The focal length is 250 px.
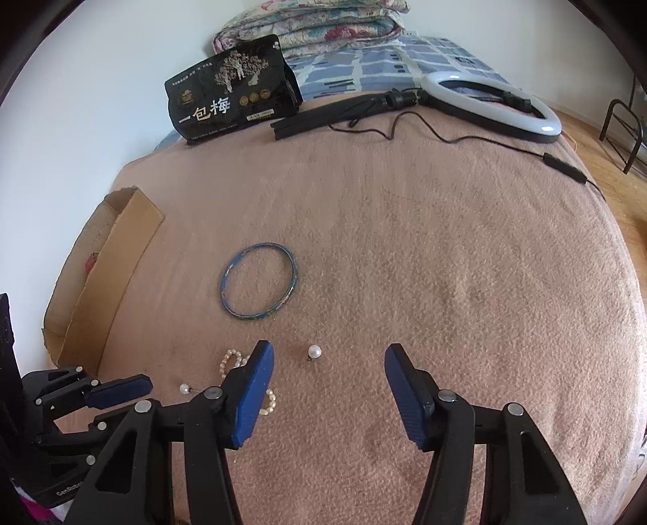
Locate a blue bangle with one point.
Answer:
(259, 281)

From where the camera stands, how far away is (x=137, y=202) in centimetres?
23.7

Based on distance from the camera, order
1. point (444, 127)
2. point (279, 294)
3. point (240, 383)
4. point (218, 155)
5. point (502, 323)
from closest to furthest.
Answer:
point (240, 383), point (502, 323), point (279, 294), point (444, 127), point (218, 155)

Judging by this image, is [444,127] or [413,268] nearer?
[413,268]

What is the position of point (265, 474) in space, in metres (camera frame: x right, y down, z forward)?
(-0.041, 0.131, 0.126)

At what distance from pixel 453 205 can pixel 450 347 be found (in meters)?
0.123

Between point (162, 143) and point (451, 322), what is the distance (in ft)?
2.620

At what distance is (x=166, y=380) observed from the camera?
0.174 m

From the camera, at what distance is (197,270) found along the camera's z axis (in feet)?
0.727

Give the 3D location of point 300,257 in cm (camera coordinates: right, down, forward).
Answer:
(-2.0, -1.8, 19.9)

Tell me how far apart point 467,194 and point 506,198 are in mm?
43

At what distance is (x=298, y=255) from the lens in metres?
0.200

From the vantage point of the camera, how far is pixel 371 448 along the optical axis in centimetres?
12.4

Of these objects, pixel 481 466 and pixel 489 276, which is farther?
pixel 489 276

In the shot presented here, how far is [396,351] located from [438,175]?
18.8 cm

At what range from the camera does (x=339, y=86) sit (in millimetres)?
400

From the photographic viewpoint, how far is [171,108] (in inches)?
12.16

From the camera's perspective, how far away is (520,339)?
0.417 feet
